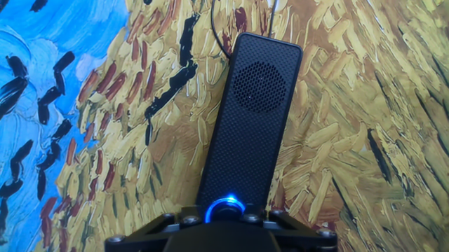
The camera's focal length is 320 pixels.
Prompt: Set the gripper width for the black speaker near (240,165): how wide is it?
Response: roughly 5.7 cm

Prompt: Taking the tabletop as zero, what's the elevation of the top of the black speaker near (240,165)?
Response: roughly 5.6 cm

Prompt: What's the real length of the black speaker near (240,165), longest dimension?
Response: roughly 13.9 cm

